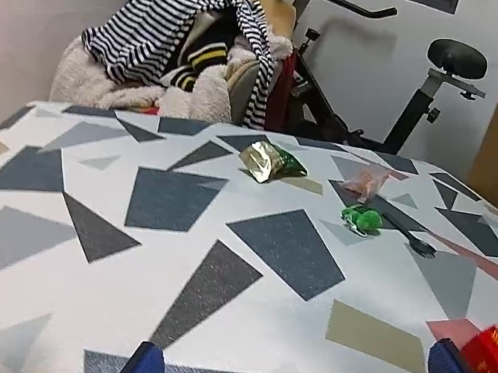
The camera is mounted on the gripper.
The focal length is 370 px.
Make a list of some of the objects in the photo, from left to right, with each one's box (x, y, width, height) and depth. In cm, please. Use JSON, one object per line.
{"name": "green and gold wrapper", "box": [239, 140, 68, 43], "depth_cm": 49.5}
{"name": "pink plastic wrapper", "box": [342, 166, 50, 37], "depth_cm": 52.4}

